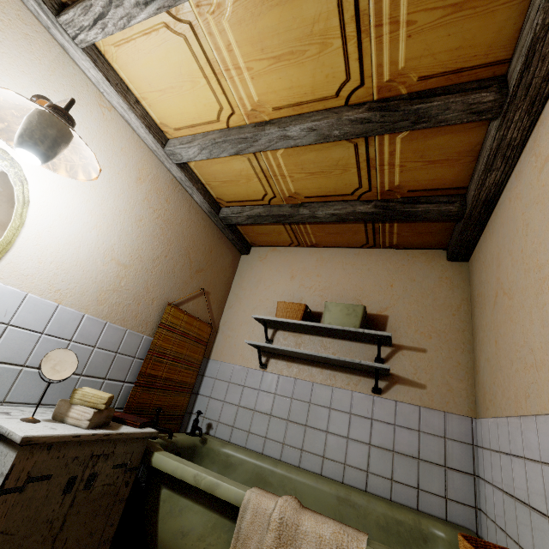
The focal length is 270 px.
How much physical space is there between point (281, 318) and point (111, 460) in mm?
1560

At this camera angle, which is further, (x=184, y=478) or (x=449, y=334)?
(x=449, y=334)

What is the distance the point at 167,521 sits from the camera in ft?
5.41

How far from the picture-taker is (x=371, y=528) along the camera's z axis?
1.86 m

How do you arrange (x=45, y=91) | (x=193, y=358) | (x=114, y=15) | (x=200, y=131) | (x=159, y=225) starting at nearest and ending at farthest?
(x=114, y=15), (x=45, y=91), (x=200, y=131), (x=159, y=225), (x=193, y=358)

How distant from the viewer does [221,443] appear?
8.04 feet

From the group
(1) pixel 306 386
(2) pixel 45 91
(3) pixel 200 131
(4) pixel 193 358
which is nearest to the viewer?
(2) pixel 45 91

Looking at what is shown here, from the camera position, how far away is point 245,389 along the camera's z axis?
275 cm

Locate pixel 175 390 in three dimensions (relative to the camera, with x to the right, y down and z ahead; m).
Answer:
(-0.93, 1.09, 2.57)

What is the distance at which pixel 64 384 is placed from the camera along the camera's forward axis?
1.72 m

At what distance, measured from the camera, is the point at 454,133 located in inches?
64.9

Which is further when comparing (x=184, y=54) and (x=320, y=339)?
(x=320, y=339)

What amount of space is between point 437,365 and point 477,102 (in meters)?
1.89

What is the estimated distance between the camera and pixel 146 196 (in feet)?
7.18

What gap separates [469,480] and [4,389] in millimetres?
2942

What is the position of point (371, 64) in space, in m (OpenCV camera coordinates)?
(0.50, -1.09, 1.43)

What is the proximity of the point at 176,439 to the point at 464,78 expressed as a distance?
3.01 m

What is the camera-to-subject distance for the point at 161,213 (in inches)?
92.0

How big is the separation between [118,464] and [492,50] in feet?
9.35

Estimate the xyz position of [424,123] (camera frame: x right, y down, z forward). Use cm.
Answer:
(83, -84, 152)

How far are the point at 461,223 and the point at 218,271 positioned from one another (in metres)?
2.35

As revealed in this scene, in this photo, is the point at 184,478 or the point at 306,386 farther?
the point at 306,386

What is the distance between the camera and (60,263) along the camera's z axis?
166cm
